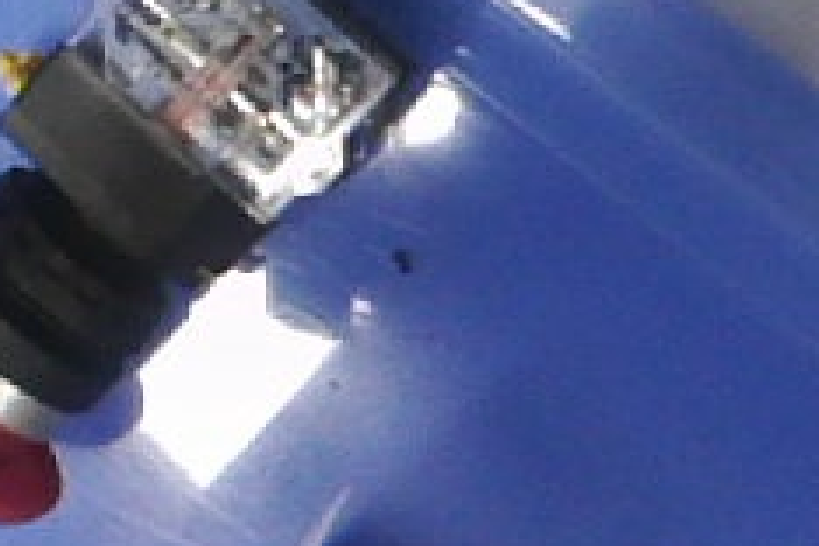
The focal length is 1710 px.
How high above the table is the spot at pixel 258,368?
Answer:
About 0.0 centimeters.
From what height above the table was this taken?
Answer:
About 22.6 centimeters.
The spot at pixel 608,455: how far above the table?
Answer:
About 0.0 centimeters.
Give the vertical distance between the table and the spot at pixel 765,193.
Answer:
About 3.0 centimeters.
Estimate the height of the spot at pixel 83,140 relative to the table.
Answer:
About 3.3 centimeters.
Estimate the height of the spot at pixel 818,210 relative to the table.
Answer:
About 3.1 centimeters.
